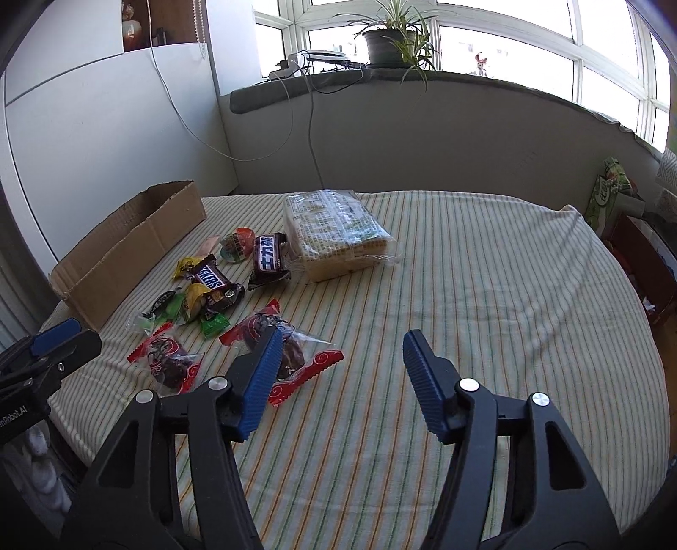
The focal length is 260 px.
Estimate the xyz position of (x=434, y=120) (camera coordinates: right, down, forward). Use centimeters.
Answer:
(23.5, -36.2, 54.0)

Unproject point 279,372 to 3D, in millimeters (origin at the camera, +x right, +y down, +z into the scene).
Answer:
(-37, 65, 149)

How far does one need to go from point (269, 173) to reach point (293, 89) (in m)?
0.273

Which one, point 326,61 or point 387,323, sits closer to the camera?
point 387,323

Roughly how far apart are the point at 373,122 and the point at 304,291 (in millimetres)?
534

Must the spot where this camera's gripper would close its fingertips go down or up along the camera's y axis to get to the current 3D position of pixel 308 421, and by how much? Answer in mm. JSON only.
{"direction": "down", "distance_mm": 58}

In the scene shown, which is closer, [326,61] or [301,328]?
[301,328]

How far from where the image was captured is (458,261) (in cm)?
23.3

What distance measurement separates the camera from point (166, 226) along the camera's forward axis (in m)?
0.289

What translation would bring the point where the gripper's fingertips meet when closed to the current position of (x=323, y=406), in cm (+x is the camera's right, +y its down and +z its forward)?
(-1.2, 5.0, 1.6)

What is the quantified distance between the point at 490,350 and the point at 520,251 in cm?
13.5

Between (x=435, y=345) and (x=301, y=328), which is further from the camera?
(x=301, y=328)

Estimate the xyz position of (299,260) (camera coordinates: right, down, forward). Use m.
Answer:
(-0.033, -0.005, 0.213)

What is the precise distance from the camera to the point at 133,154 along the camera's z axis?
0.395 meters

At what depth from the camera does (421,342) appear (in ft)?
0.327

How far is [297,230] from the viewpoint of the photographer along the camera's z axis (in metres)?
0.227

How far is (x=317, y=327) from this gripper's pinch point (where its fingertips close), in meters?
0.071

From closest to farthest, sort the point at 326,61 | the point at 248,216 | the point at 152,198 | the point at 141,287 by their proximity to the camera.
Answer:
the point at 141,287, the point at 248,216, the point at 152,198, the point at 326,61

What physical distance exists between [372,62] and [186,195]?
1.856ft

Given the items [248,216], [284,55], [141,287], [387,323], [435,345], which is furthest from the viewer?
[284,55]

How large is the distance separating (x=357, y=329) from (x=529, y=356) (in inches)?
5.30

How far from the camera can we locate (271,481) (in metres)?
0.108

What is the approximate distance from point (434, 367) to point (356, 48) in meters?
1.492

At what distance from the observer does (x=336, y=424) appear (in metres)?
0.135

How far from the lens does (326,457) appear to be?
4.69 inches

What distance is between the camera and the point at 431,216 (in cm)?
29.3

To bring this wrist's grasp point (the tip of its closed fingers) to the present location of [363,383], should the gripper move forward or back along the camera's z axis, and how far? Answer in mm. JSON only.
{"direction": "forward", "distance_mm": 25}
